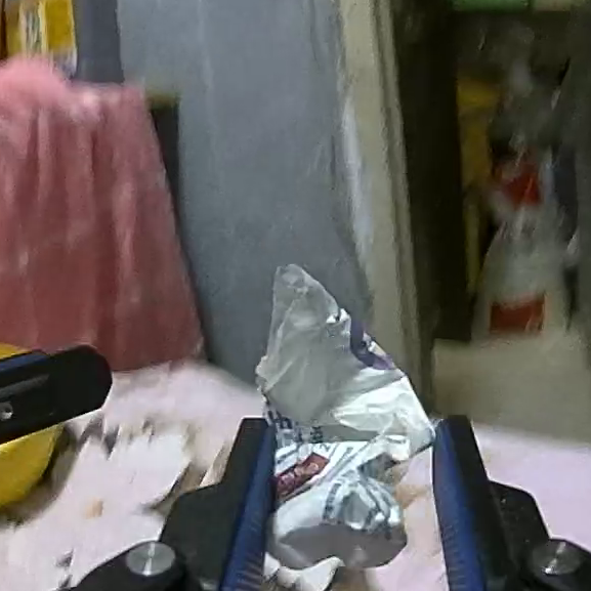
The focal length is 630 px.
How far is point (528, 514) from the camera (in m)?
0.09
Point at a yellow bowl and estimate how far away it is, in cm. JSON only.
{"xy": [14, 466], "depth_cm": 33.2}
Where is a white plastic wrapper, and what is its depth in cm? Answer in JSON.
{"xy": [345, 411], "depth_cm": 12.0}
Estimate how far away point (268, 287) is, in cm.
78.7
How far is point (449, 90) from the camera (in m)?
1.46
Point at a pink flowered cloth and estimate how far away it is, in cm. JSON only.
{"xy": [9, 203], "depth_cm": 45.3}
